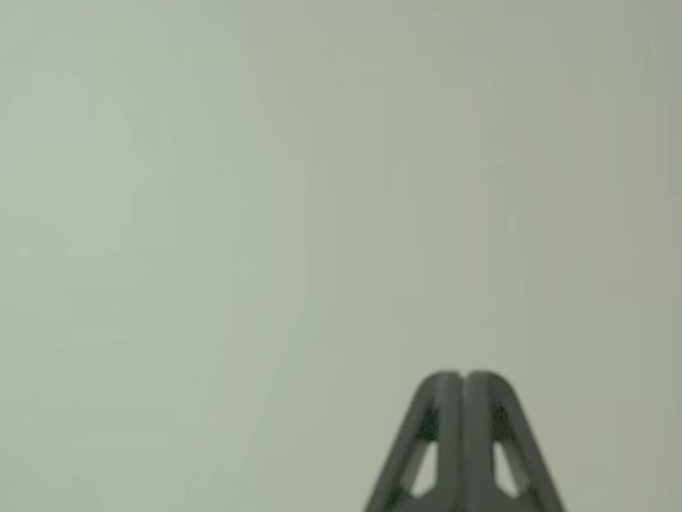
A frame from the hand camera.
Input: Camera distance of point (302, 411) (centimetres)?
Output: 82.4 centimetres
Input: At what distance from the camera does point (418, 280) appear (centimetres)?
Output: 74.8 centimetres
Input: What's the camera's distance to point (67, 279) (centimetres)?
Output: 81.4 centimetres
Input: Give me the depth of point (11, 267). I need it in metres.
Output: 0.821 metres
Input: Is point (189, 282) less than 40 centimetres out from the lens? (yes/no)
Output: No
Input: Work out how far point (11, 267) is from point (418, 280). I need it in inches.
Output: 15.7 inches
